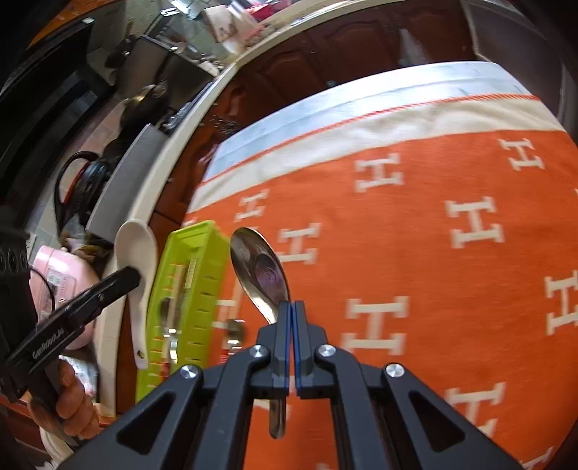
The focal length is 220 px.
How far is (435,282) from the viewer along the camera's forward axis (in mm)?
137

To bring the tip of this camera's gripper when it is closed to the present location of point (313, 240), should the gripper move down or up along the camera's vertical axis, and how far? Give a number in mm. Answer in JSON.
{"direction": "up", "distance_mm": 45}

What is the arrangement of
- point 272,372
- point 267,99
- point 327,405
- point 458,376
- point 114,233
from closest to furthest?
point 272,372, point 458,376, point 327,405, point 114,233, point 267,99

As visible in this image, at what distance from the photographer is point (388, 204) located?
18.3 cm

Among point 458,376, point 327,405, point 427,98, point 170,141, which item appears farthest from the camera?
point 170,141

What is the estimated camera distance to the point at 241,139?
0.44 metres

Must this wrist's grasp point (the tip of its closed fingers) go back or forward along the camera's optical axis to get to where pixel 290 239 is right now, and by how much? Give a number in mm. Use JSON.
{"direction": "forward", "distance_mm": 104}

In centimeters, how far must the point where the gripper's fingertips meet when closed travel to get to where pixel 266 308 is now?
1.6

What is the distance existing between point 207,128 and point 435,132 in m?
0.64

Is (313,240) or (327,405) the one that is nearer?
(327,405)

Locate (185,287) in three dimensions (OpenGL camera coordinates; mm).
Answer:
(-154, -56, -300)

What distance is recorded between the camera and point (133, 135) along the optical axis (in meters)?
0.60

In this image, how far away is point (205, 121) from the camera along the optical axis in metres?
0.58

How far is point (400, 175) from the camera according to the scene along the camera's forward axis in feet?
0.61

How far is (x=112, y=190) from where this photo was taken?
374mm

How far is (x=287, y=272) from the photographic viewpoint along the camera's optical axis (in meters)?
0.22

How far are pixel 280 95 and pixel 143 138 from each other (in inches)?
28.24

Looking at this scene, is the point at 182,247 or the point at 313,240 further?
the point at 182,247

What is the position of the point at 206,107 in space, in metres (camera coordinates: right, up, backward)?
(-0.269, 0.462, -0.573)

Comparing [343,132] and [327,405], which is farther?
[343,132]

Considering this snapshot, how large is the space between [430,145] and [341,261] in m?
0.16

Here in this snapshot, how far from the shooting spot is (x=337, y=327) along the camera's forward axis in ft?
0.55

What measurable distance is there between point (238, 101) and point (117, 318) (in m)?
0.86

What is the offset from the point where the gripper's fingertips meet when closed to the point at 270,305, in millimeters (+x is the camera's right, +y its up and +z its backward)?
(-13, 2, -1)

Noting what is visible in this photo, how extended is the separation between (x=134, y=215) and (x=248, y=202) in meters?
0.28

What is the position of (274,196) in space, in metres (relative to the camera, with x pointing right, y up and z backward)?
(-0.020, 0.068, -0.278)

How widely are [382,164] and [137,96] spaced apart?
0.86 metres
